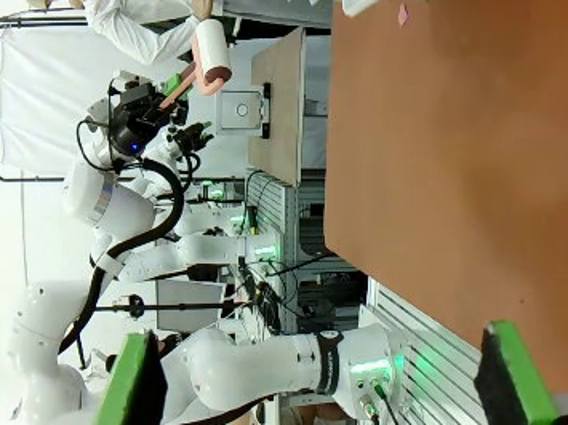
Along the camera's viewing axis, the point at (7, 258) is 327 centimeters out.
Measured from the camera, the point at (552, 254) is 53 centimeters away.
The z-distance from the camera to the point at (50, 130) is 319 centimeters.
